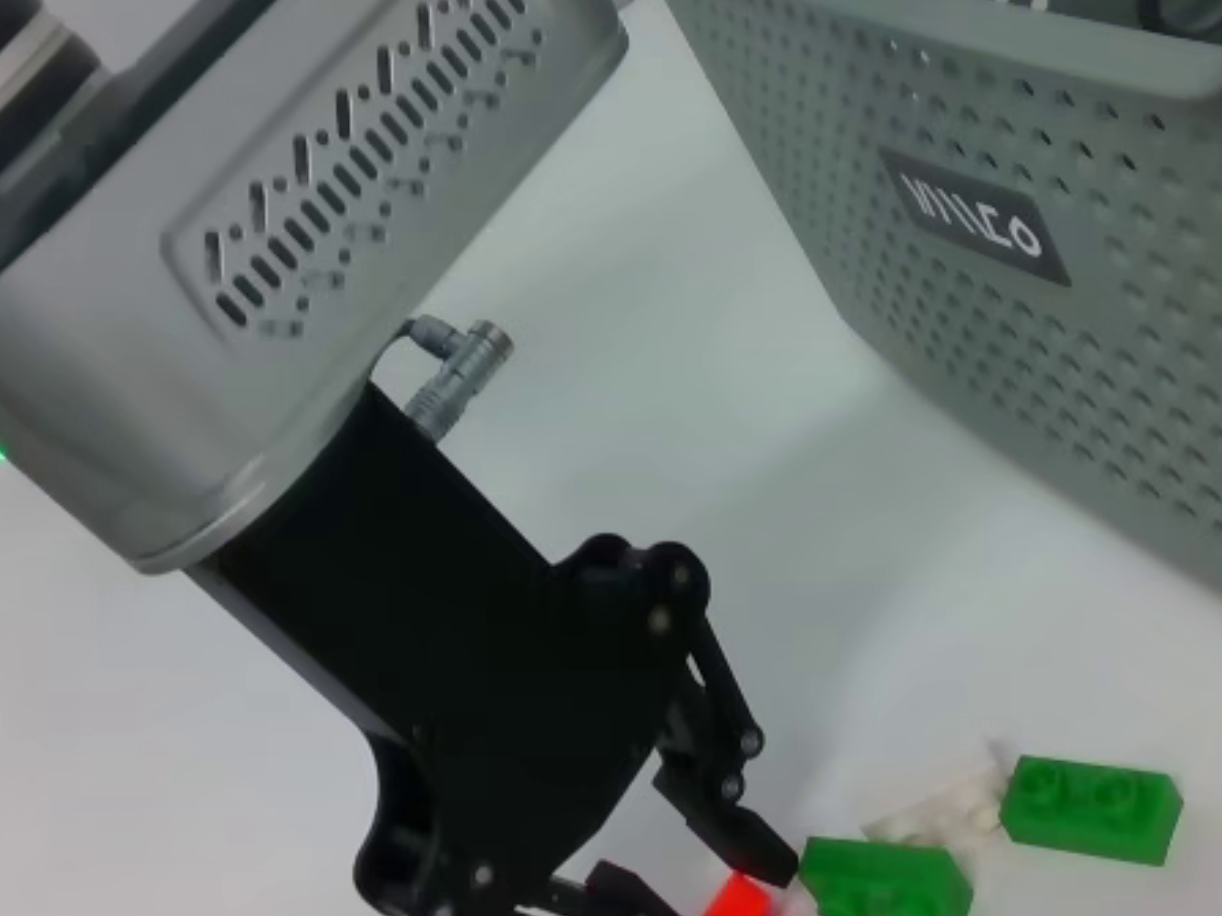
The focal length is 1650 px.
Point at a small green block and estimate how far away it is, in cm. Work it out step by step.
Location: (1105, 813)
Edges: (1006, 795), (1176, 822)
Span in the image = √((1176 − 1006)² + (822 − 795)²) = 172 px
Actual span ≈ 3.2 cm
Depth = focal length × actual span ÷ span in the image = 1650 × 3.2 ÷ 172 = 30.7 cm
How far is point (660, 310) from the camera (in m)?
0.561
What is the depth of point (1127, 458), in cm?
34.2
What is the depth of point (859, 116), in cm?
34.3
